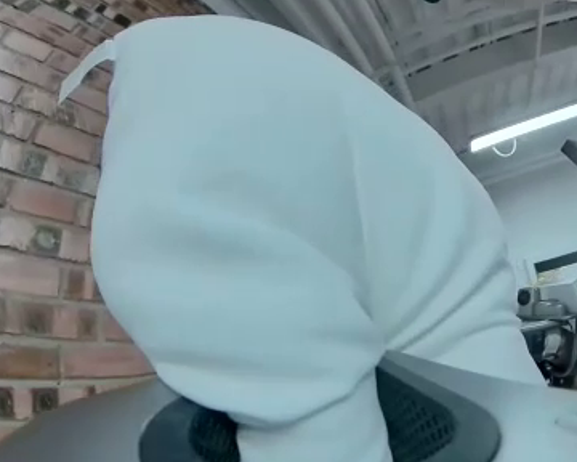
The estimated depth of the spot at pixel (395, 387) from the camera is 7 cm.
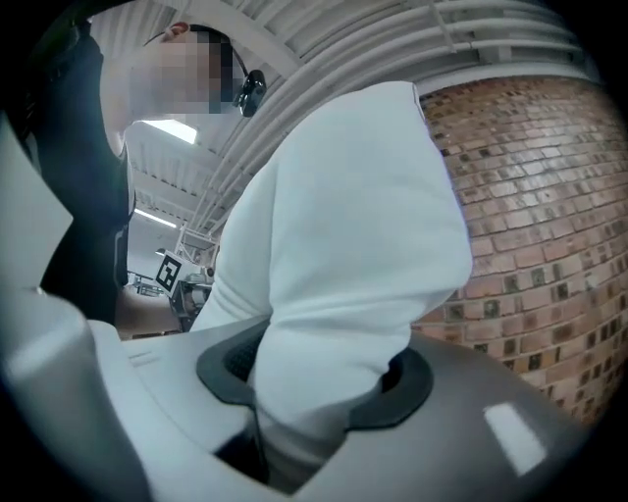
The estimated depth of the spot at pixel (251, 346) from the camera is 7 cm.
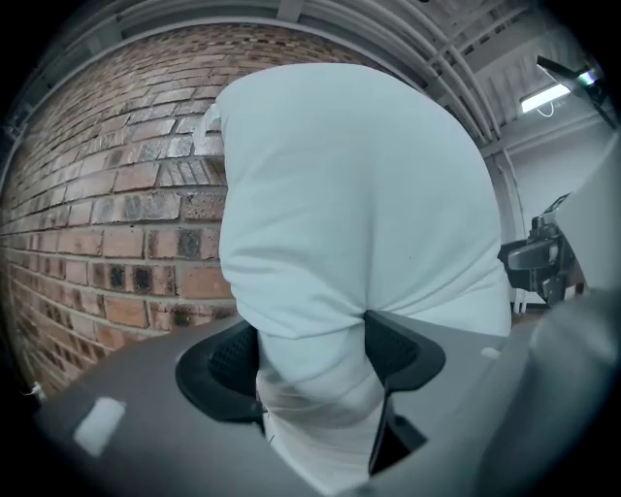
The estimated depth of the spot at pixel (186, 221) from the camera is 19 cm.
